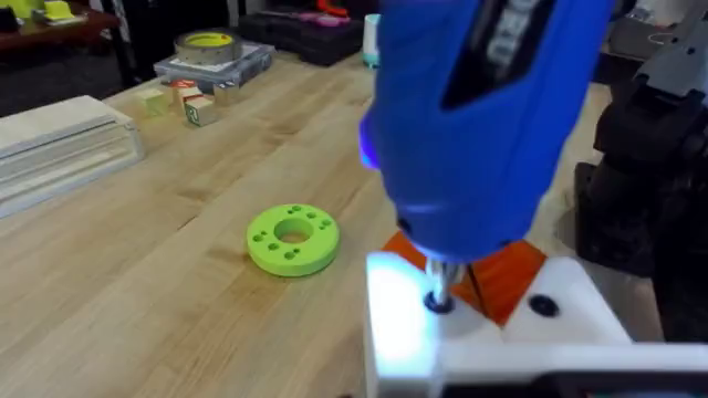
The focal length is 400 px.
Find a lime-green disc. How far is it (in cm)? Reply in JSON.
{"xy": [293, 231], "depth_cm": 41.2}
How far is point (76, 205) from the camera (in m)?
0.430
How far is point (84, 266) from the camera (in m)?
0.363
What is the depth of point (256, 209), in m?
0.443
